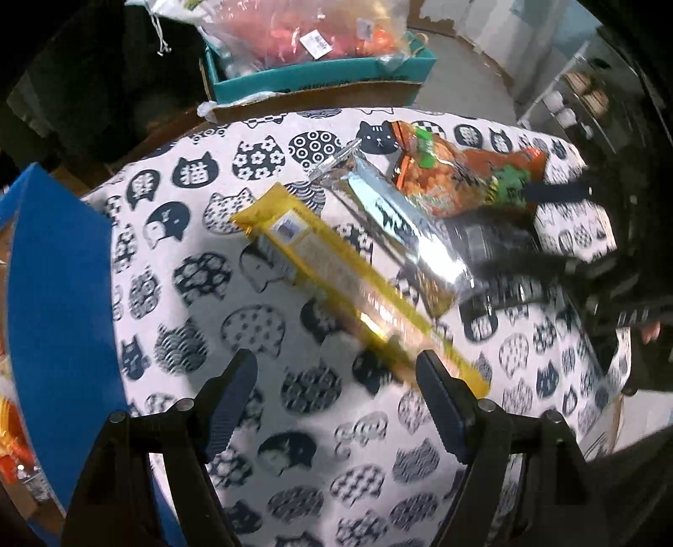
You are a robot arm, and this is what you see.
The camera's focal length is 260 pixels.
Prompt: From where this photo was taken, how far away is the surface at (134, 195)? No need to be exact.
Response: about 156 millimeters

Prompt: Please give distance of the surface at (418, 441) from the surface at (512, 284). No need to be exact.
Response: about 148 millimeters

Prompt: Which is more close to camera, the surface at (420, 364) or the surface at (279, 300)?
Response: the surface at (420, 364)

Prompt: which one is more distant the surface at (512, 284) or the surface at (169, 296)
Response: the surface at (512, 284)

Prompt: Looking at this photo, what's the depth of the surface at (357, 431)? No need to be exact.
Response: about 162 millimeters

